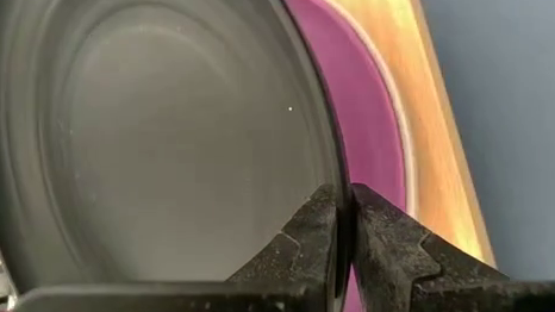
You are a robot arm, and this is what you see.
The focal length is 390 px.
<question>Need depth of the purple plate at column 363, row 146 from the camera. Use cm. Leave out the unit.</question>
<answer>14.8</answer>
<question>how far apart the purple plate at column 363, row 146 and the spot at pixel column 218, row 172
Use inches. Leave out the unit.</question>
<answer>2.2</answer>
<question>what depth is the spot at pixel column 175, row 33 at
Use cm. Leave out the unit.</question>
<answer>13.4</answer>
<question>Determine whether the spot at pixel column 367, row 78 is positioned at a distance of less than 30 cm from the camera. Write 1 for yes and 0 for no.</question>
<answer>1</answer>
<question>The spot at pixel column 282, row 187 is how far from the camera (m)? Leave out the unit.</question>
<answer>0.124</answer>
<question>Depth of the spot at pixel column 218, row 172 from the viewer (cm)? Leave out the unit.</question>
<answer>13.8</answer>
